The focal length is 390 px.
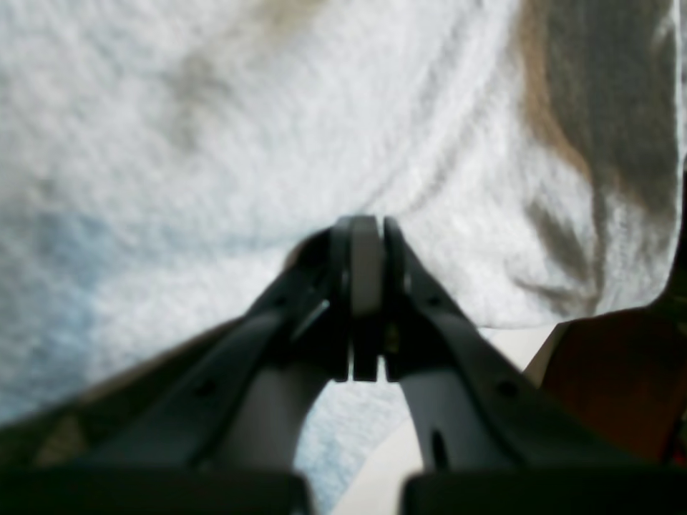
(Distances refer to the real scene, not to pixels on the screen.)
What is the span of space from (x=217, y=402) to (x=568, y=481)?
0.050 meters

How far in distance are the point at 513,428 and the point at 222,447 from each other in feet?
0.141

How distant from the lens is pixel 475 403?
0.201 feet

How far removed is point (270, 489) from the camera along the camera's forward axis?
4.0 cm

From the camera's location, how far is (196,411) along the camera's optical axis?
0.200 feet

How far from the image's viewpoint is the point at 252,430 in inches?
2.68

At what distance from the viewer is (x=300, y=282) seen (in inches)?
3.78

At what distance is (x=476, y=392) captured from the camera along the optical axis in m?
0.062

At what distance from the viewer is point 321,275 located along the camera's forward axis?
9.8 centimetres

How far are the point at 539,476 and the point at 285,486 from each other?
0.026 meters

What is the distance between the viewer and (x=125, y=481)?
0.133 ft

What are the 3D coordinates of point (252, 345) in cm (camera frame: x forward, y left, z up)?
(7.5, 1.7, -1.7)

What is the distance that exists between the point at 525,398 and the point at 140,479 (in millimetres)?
55

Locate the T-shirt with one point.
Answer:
[181, 143]

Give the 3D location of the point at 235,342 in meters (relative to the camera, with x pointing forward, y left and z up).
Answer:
(0.076, 0.021, -0.016)
